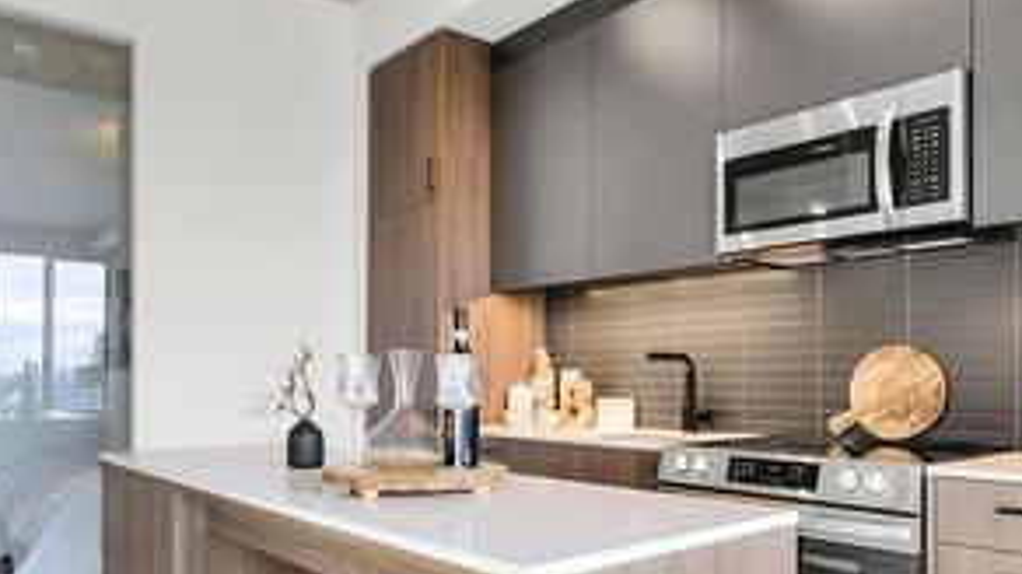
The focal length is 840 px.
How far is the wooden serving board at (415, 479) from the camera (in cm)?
164.5
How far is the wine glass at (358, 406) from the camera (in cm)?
188.4
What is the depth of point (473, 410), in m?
1.769
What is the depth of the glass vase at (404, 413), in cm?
188.1
